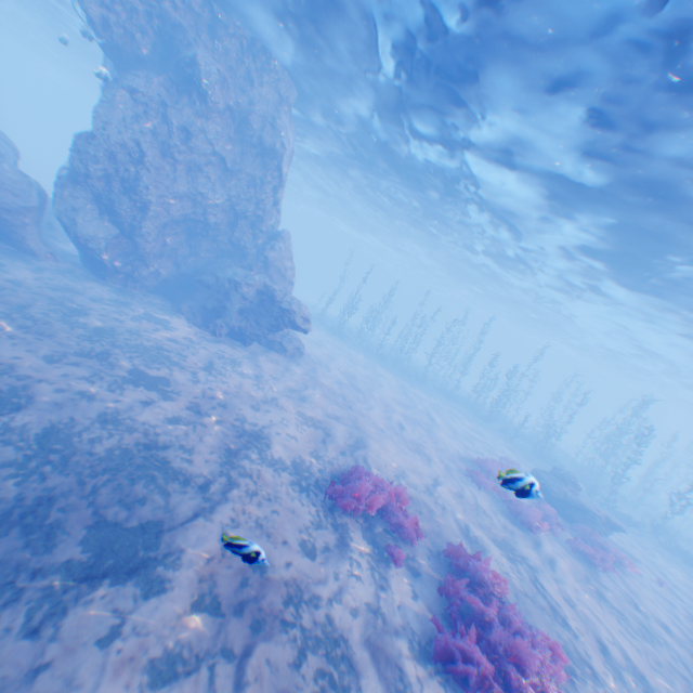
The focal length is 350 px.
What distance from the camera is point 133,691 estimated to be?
3.86 metres

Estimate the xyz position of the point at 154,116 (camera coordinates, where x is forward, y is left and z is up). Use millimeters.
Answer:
(14281, 7922, 9484)

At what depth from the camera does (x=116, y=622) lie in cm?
441

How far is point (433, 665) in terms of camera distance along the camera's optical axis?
19.0ft

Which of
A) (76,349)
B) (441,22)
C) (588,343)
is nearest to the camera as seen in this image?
(76,349)

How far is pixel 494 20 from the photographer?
9.12 m

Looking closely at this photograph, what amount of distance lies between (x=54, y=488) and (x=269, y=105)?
60.5 ft

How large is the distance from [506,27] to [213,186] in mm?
13032

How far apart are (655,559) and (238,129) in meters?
30.1

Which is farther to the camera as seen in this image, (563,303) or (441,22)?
(563,303)

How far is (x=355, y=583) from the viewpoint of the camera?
6.57 metres

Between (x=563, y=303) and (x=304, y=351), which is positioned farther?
(x=563, y=303)

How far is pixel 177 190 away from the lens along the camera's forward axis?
51.0 feet

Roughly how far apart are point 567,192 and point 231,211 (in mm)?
15584

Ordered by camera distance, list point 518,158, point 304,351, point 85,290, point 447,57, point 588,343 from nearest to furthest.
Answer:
1. point 447,57
2. point 85,290
3. point 518,158
4. point 304,351
5. point 588,343

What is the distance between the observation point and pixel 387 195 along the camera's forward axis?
93.0ft

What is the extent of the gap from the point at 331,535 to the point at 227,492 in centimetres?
240

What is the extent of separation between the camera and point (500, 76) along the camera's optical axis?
1077 cm

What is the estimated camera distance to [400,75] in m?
13.2

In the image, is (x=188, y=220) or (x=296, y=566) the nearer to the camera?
(x=296, y=566)

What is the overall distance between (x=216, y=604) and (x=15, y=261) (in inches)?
559

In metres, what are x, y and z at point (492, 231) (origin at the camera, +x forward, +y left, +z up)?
(23.84, -10.02, 7.94)

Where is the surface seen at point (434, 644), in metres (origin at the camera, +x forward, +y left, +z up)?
(5.88, -1.50, -5.06)
